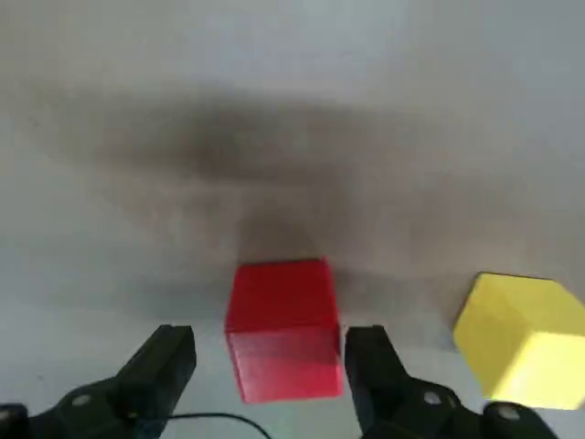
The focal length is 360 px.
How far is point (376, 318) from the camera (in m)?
0.21
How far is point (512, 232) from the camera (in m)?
0.19
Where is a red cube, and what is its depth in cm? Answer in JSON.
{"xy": [281, 322], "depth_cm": 14.3}
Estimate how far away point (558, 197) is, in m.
0.18
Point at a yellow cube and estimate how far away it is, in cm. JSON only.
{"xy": [521, 325], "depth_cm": 16.2}
